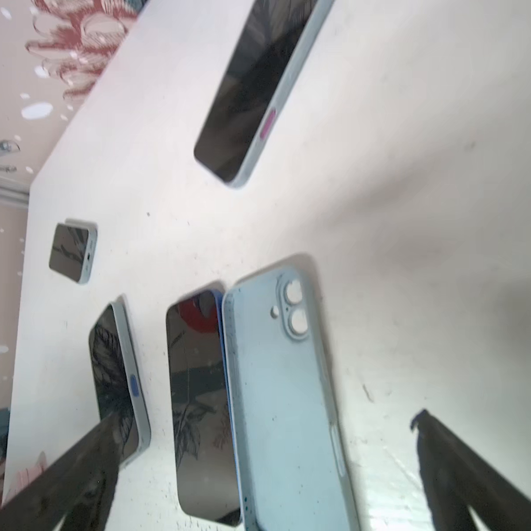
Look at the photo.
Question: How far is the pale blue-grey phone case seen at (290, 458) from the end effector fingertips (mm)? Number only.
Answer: 104

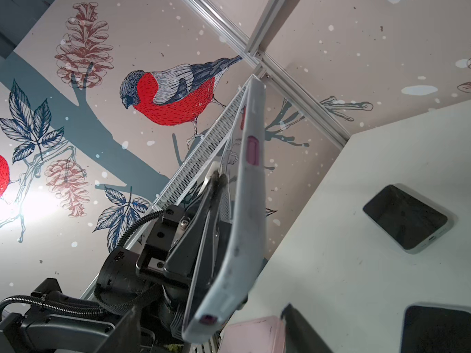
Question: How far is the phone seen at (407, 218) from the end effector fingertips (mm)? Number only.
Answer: 440

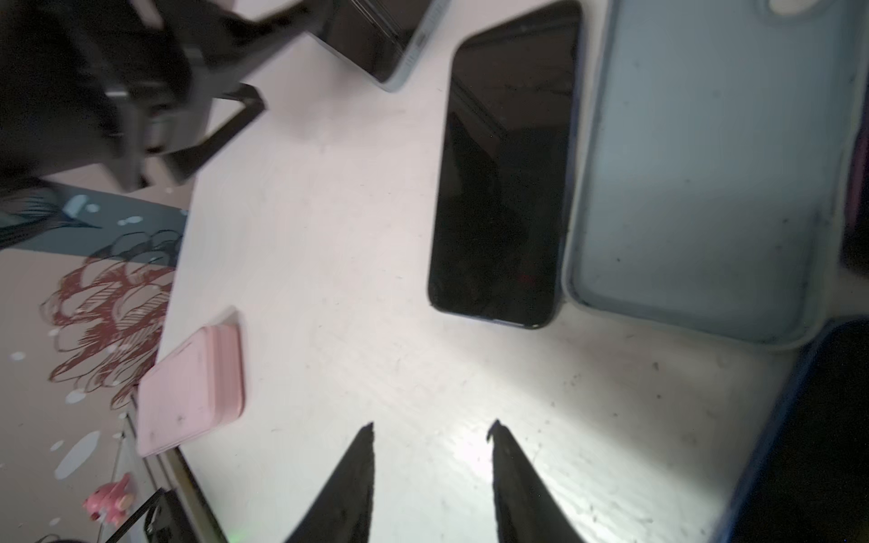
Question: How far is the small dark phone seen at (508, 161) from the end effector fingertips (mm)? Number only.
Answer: 123

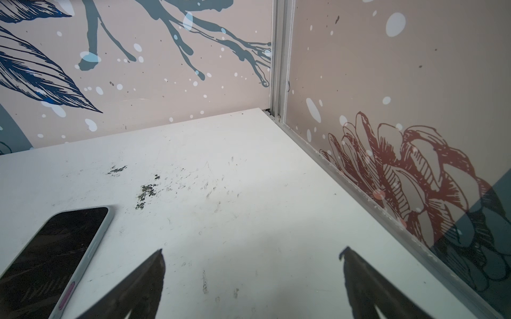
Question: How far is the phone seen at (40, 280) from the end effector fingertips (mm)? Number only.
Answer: 239

